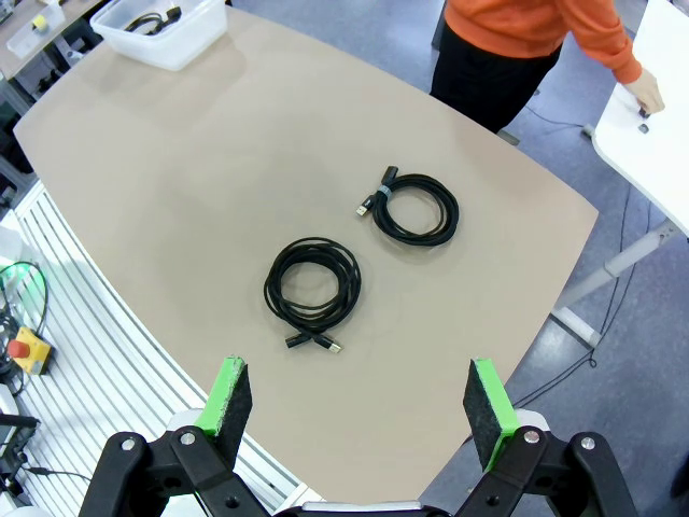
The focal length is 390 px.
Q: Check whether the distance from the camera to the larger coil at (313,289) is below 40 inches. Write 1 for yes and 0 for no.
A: 1
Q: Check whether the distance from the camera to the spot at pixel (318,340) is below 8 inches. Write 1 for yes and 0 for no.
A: 0
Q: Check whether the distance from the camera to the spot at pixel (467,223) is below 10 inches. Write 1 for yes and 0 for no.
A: 0
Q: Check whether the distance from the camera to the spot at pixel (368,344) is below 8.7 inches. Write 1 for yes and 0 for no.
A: 0
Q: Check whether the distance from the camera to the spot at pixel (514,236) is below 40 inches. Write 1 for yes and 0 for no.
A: 1
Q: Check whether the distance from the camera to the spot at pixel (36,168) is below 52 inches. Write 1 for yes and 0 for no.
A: 1
